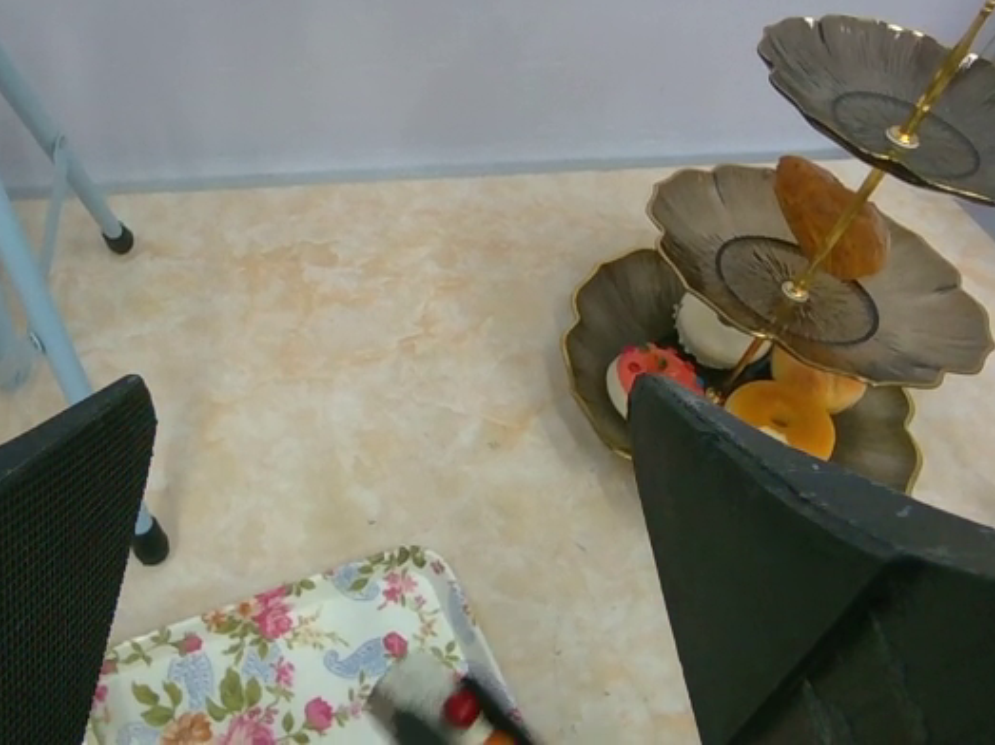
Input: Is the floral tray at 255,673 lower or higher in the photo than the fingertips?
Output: lower
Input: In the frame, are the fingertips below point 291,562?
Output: no
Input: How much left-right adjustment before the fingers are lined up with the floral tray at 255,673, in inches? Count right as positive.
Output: -2.8
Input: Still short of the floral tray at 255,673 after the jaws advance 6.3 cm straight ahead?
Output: no
